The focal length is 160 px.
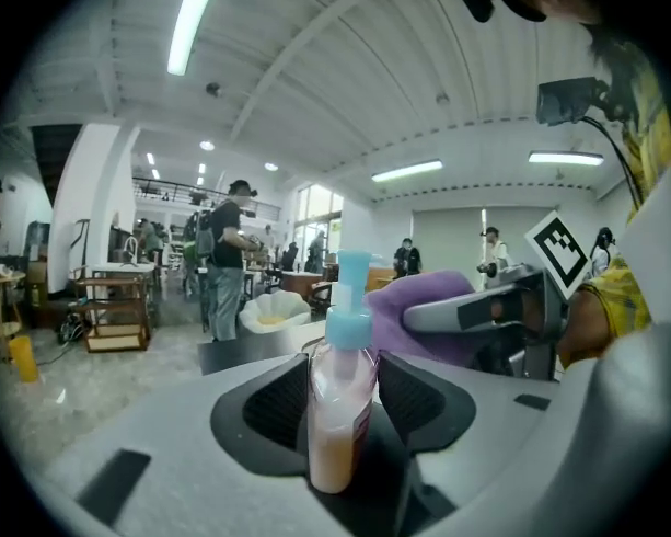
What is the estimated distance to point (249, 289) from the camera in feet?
7.386

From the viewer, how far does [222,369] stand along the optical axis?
237 mm

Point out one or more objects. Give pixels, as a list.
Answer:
- cloth (430, 288)

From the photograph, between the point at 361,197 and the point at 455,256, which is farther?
the point at 361,197

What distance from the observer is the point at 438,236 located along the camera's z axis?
11.943 ft

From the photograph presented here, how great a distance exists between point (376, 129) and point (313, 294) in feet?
8.793

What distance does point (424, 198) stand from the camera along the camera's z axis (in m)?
3.727

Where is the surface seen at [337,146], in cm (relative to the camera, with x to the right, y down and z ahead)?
(2.5, -206.5, 244.4)

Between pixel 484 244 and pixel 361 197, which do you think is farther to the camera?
pixel 361 197

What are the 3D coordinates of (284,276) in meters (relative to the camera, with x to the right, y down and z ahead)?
(-0.860, 0.135, 2.705)

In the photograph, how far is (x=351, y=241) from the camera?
17.147 feet

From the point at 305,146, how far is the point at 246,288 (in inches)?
100.08

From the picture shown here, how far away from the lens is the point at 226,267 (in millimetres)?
1287

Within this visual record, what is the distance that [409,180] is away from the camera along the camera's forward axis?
3.221 metres

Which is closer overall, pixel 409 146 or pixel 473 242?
pixel 409 146

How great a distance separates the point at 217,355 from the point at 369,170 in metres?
3.702

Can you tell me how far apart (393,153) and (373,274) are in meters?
2.831

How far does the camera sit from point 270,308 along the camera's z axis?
208.0 cm
